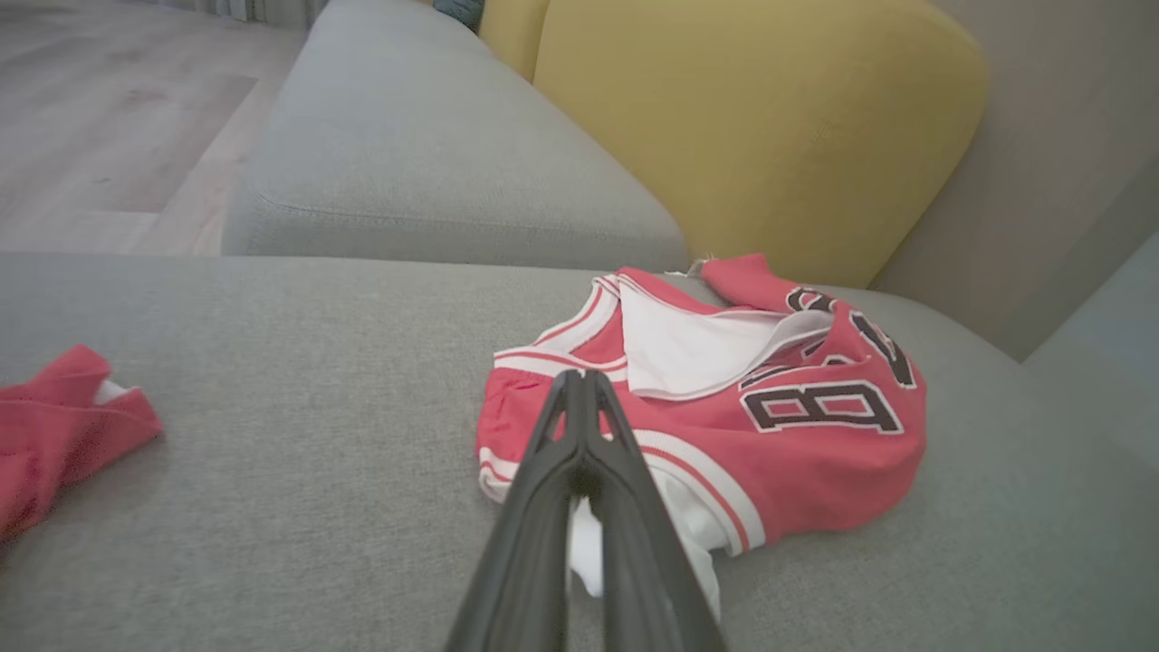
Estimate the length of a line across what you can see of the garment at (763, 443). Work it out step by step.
Real size ≈ 20.3 cm
Edge pixels: (541, 335), (891, 505)
Size in pixels = √((891 − 541)² + (505 − 335)²) = 389 px
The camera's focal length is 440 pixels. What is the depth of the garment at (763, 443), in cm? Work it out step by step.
Depth = focal length × real size / size in pixels = 440 × 20.3 / 389 = 23.0 cm
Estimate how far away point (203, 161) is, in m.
1.104
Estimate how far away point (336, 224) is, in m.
0.425
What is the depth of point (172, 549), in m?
0.138
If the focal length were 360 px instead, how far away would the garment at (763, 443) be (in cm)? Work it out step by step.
Depth = focal length × real size / size in pixels = 360 × 20.3 / 389 = 18.8 cm
